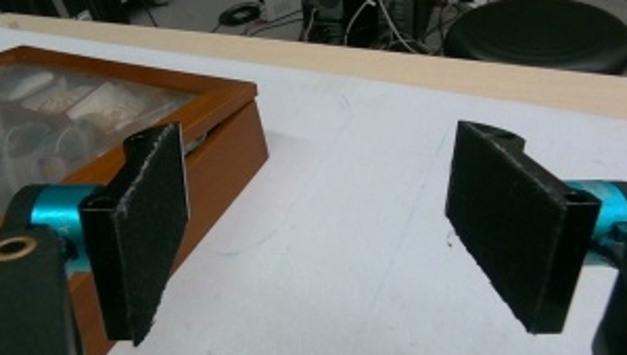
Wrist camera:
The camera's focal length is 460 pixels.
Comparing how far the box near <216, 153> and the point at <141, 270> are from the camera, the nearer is the point at <141, 270>.
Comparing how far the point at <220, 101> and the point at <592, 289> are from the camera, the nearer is the point at <592, 289>.
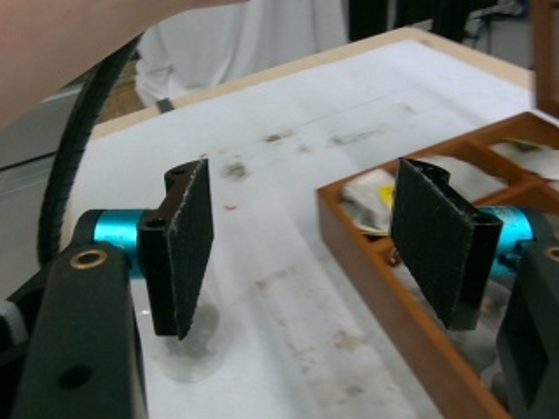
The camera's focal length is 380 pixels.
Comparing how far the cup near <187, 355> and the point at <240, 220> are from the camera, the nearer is the cup near <187, 355>.
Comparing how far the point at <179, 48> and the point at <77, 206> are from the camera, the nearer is the point at <77, 206>.
